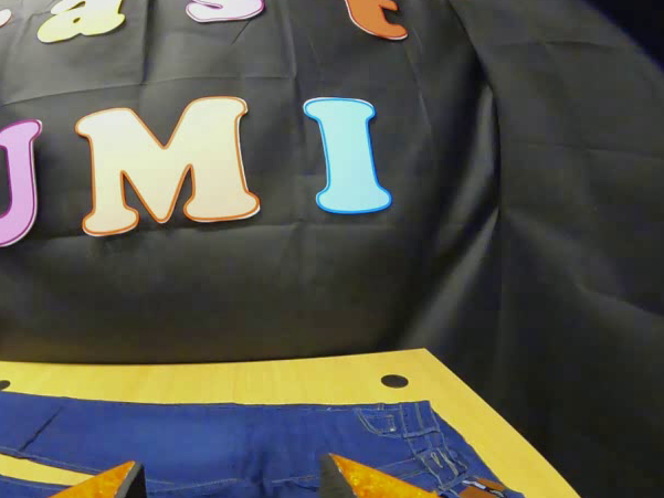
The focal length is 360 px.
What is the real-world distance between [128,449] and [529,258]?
1.055 meters

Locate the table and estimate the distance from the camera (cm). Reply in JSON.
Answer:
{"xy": [206, 379], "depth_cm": 62.0}

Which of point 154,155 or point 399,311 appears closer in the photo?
point 154,155

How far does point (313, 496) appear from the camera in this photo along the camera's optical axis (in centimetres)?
31.6

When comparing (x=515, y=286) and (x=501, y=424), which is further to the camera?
(x=515, y=286)

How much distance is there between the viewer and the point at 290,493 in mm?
319

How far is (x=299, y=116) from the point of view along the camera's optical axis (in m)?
0.760

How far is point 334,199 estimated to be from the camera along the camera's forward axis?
799mm

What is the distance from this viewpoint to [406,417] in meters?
0.498

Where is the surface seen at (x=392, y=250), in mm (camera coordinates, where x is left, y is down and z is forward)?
(-150, -1, 864)

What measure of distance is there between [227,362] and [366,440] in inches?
16.96

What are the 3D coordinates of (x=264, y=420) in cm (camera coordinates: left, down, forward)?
(9.1, 29.2, 47.0)

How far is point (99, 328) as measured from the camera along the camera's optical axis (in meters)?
0.632

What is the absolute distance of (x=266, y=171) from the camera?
74.2 cm

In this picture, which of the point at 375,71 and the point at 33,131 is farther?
the point at 375,71

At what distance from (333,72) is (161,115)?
1.382 feet

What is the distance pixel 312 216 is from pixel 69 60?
0.706m

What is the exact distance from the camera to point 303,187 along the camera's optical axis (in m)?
0.774
